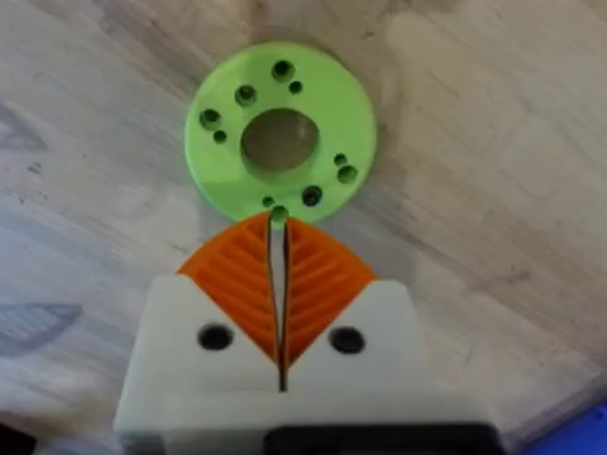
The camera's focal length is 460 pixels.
Q: distance from camera to pixel (209, 230)? Use millimeters. Number only.
A: 252
Q: Estimate depth: pixel (92, 367). Use millimeters. Number only.
A: 296
Q: Give me the range from the camera to the lime-green disc @ (282, 127). Use millimeters. Number only.
A: 227
Q: From the viewpoint of this shot, is pixel (326, 143) under 100 mm away? Reply YES or NO.
A: NO
